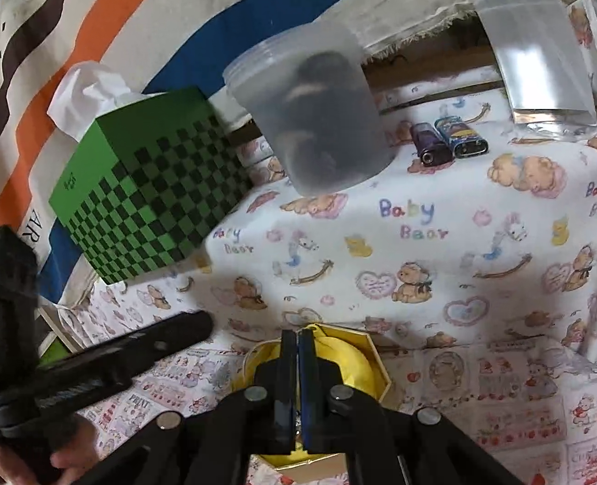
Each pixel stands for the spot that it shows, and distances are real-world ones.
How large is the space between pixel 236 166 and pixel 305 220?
0.471 ft

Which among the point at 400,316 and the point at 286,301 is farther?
the point at 286,301

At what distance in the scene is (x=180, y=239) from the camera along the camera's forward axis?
20.0 centimetres

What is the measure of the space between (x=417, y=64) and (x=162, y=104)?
0.231 metres

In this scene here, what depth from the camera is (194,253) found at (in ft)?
0.740

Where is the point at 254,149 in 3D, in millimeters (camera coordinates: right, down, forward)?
(-45, -97, 277)

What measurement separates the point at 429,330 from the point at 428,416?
0.147m

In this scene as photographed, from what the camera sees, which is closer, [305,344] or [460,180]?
[305,344]

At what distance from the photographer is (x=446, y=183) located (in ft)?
0.429

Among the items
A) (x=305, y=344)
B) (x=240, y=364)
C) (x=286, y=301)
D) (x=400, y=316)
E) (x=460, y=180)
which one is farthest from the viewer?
(x=240, y=364)

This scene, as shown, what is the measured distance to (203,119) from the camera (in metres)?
0.248

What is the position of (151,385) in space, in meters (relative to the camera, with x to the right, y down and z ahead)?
(-0.195, 0.186, 0.299)

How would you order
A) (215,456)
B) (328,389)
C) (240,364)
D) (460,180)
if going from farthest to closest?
(240,364) → (460,180) → (328,389) → (215,456)

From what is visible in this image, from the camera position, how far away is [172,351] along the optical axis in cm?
13.5

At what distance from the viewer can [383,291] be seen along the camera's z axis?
0.187m

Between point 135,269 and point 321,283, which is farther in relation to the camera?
point 135,269

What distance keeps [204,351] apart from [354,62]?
343 millimetres

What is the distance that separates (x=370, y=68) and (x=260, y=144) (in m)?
0.135

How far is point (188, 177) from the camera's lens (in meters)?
0.219

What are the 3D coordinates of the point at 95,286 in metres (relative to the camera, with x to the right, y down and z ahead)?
(-0.324, 0.064, 0.359)

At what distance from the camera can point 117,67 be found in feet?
0.726

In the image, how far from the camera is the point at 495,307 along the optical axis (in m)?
0.157

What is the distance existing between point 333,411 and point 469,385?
0.144m
